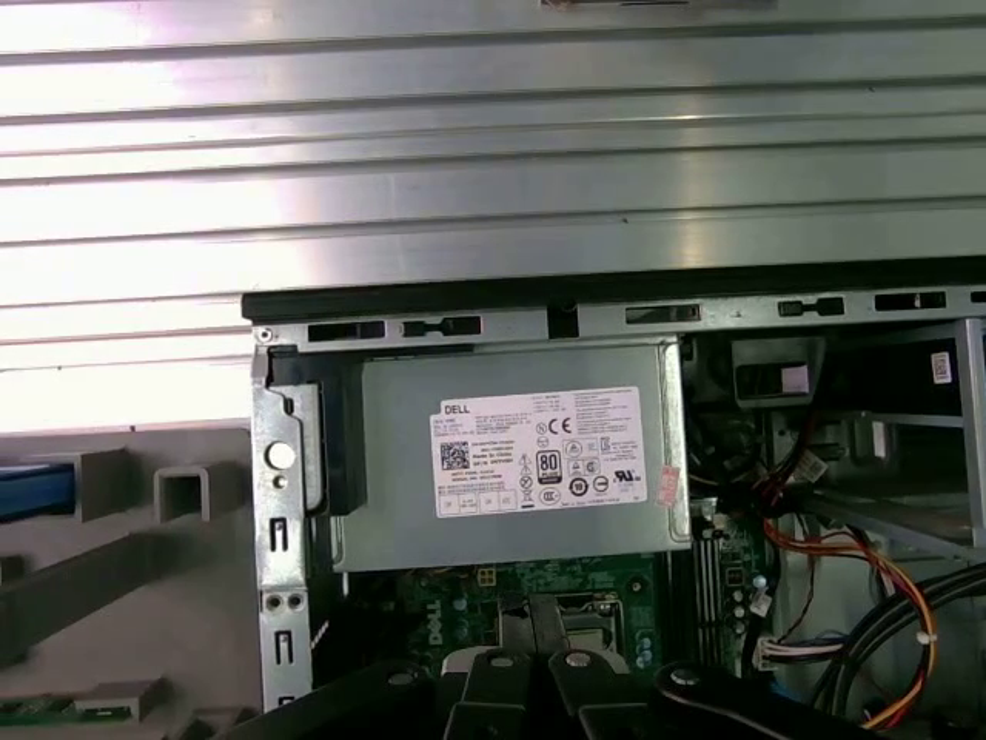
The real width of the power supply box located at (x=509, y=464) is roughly 7.6 centimeters.
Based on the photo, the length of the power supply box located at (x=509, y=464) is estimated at 11.6 centimeters.
